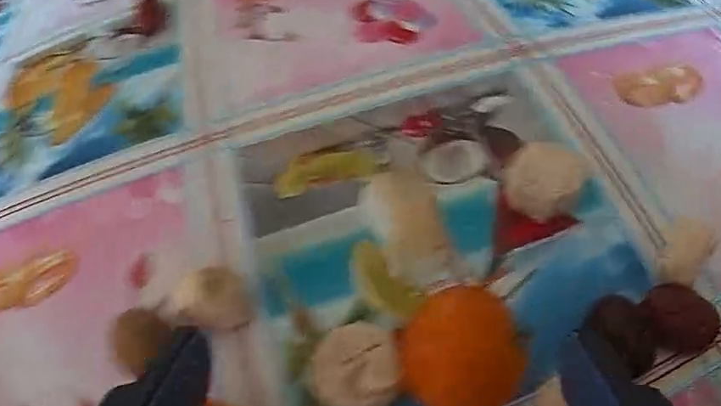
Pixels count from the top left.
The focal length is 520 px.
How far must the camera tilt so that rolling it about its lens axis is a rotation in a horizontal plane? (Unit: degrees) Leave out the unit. 37
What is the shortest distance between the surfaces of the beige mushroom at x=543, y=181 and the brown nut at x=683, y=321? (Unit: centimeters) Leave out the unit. 4.0
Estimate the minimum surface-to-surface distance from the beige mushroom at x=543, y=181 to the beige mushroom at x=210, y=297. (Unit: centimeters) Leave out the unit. 9.1
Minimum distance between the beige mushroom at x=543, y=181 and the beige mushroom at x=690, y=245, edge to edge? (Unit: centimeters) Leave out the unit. 3.3
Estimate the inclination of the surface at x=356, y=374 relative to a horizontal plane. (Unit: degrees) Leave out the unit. 19
